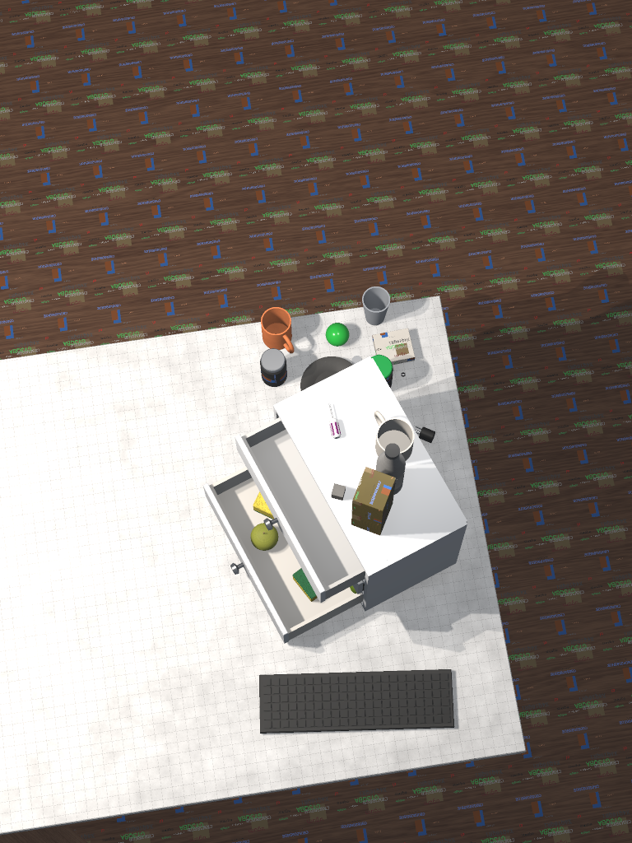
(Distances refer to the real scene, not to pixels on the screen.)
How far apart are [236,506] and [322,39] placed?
1.855m

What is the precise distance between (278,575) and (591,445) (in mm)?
1269

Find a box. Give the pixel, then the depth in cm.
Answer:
(394,346), 420.5 cm

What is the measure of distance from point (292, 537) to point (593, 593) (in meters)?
1.353

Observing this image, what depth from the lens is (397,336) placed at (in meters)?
4.213

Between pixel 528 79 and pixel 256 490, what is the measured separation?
1851 mm

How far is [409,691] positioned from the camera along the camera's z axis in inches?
155.78

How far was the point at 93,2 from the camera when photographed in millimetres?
5390

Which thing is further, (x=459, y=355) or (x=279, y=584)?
(x=459, y=355)

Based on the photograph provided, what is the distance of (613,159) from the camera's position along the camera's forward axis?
5212 millimetres

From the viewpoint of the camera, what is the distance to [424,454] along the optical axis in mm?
3781

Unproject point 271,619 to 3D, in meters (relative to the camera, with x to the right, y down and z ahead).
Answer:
(-0.100, 0.448, 3.996)

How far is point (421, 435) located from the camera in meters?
4.129

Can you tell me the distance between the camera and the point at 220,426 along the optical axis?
13.691 feet

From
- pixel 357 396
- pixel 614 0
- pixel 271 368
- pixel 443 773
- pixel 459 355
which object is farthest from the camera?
pixel 614 0

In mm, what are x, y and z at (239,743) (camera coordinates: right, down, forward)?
(-170, 720, 3940)

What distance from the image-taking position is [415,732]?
394.6cm

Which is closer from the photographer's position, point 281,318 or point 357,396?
point 357,396

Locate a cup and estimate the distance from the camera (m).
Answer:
[375,305], 4.244 m
